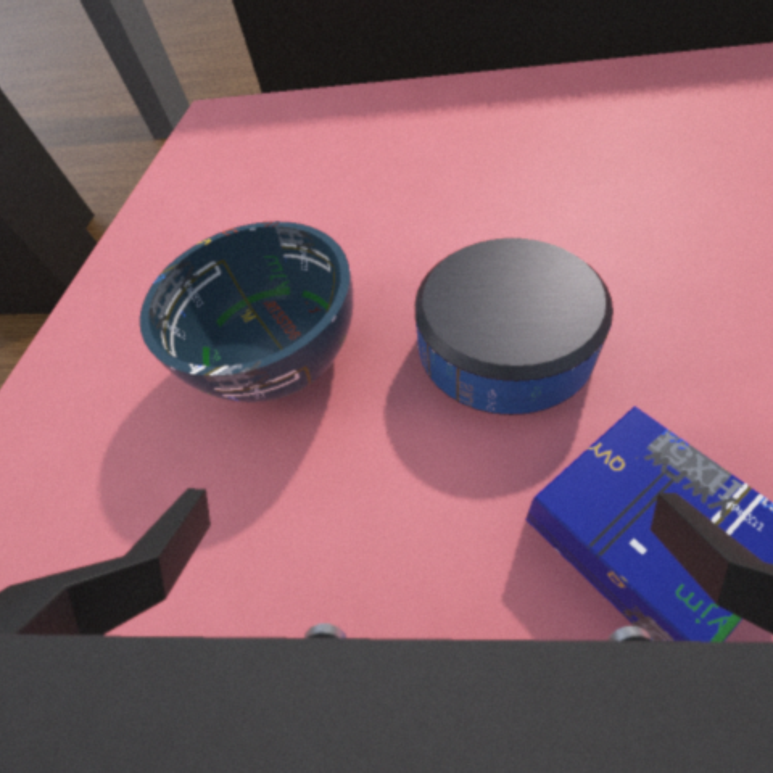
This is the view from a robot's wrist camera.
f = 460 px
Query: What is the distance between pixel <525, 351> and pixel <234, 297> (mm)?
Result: 158 millimetres
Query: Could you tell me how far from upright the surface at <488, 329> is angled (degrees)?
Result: 90°
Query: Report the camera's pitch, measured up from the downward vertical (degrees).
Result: 35°
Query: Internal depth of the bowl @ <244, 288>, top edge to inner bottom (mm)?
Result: 39 millimetres
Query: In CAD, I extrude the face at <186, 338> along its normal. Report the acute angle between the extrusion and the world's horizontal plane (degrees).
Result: 22°
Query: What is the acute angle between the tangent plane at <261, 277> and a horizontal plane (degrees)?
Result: 65°
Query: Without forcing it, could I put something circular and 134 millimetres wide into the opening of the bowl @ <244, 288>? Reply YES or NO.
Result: NO
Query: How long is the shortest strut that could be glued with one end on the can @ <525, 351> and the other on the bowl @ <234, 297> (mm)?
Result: 28 millimetres
